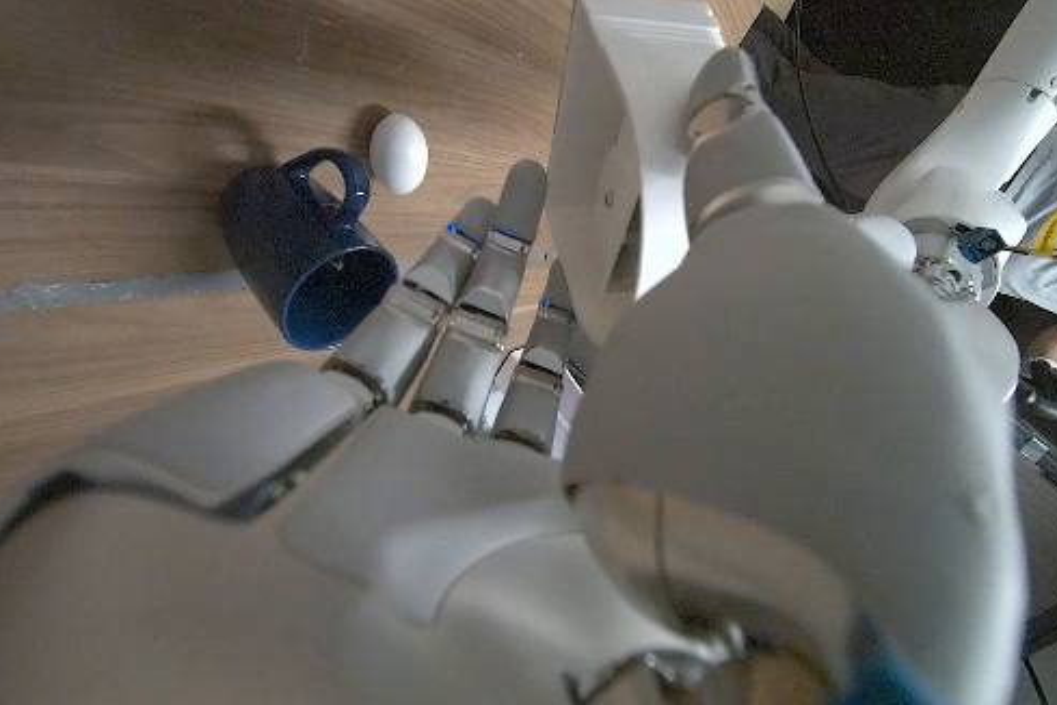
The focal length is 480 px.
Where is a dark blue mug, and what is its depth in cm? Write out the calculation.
Location: (288, 215)
Edge pixels: (243, 274), (368, 233)
Apparent size = √((368 − 243)² + (274 − 233)²) = 132 px
True size ≈ 8.2 cm
Depth = focal length × true size ÷ apparent size = 480 × 8.2 ÷ 132 = 29.8 cm
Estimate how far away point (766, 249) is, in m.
0.07
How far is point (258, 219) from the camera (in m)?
0.31
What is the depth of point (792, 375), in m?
0.06
